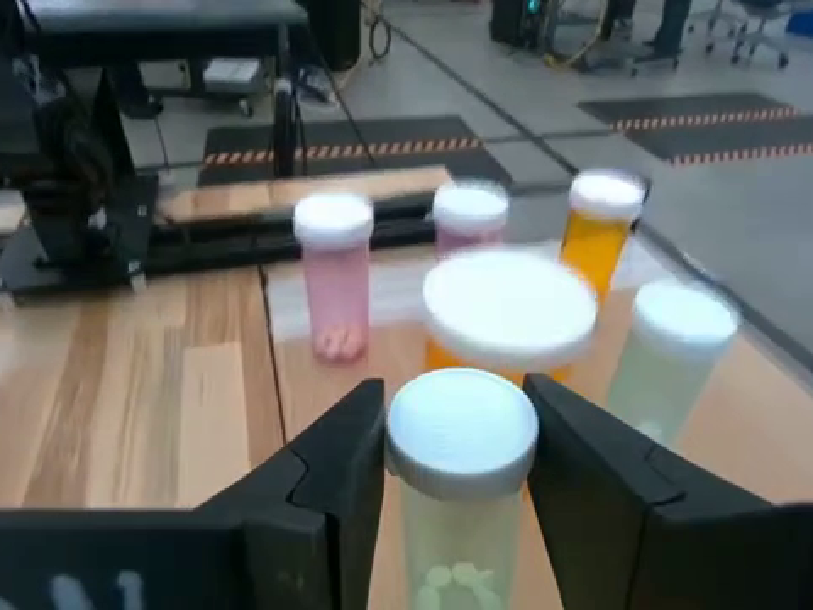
required jaw opening for the white cap	1.0 inches
the pale green bottle depth from viewpoint	3.6 inches
